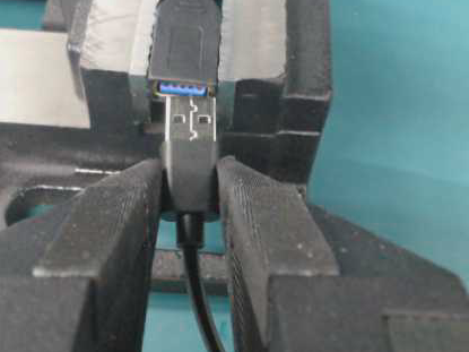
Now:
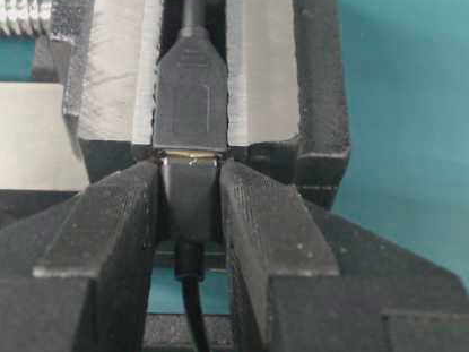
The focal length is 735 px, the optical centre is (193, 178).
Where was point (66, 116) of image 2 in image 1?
[70, 52]
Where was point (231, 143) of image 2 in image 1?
[220, 77]
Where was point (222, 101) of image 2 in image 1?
[214, 42]
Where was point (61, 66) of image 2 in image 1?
[69, 14]
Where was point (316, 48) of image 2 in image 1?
[307, 5]
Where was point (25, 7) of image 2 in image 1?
out of view
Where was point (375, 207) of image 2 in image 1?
[360, 167]
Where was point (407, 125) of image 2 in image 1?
[394, 96]
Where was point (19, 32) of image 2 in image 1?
out of view
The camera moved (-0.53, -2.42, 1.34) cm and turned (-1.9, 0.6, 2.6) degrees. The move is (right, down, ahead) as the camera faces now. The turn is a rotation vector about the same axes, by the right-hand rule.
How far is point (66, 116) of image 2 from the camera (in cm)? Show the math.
In image 1: (70, 52)
Lens distortion: small
Corrected for the turn = (70, 52) rotated by (1.9, -0.6, -2.6) degrees = (55, 32)
Shift in y = 32 - 116 = -84 px
Pixels from centre = 32 - 178 = -146 px
Depth = (focal length * move down - pixels from centre * move ahead) / shift = (735 * (-2.42) - (-146) * 1.34) / (-84) = (-1778.7 - (-195.64)) / (-84) = -1583.06 / (-84) = 18.8 cm
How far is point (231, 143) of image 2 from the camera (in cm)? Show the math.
In image 1: (220, 77)
Lens distortion: small
Corrected for the turn = (220, 77) rotated by (1.9, -0.6, -2.6) degrees = (207, 51)
Shift in y = 51 - 143 = -92 px
Pixels from centre = 51 - 178 = -127 px
Depth = (focal length * move down - pixels from centre * move ahead) / shift = (735 * (-2.42) - (-127) * 1.34) / (-92) = (-1778.7 - (-170.18)) / (-92) = -1608.52 / (-92) = 17.5 cm
